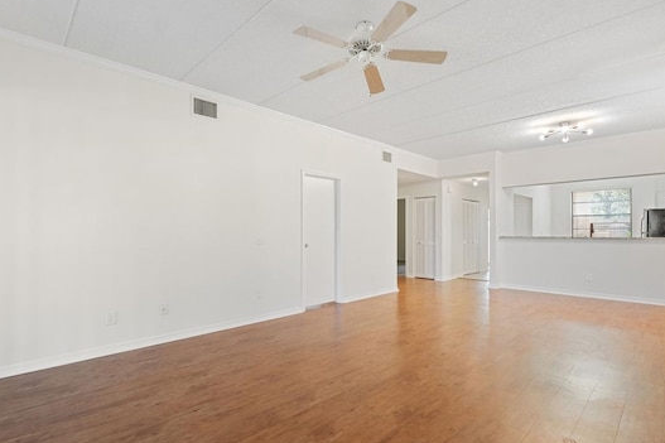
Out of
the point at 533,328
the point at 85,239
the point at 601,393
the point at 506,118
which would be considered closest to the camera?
the point at 601,393

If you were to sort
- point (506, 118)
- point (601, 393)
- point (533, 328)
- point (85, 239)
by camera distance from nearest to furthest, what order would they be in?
point (601, 393)
point (85, 239)
point (533, 328)
point (506, 118)

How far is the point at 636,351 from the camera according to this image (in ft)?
11.6

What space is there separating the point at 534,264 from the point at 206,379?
6.77m

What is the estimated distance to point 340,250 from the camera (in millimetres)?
5787

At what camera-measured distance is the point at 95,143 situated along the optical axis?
3285 mm

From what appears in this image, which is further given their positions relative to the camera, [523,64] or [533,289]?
[533,289]

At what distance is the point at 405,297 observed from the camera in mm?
6322

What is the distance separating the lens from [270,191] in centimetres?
475

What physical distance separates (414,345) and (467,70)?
2.94m

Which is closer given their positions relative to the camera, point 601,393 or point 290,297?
point 601,393

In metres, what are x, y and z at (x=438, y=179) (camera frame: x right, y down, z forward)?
(2.57, -1.01, 8.42)

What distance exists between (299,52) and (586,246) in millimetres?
6372

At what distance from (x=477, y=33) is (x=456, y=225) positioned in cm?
655

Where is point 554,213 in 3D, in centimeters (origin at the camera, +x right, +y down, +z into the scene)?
(669, -21, 1054)

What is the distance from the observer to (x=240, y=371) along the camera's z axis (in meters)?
2.94

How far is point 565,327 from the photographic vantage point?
4377 mm

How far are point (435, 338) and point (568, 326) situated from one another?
1936mm

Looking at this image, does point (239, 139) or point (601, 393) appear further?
point (239, 139)

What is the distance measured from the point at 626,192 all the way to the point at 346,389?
1044 centimetres

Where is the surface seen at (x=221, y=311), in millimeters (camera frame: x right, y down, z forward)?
(-1390, 1120, 4155)

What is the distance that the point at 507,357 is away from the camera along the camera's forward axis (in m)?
3.31

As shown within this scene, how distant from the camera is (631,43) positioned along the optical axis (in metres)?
3.17
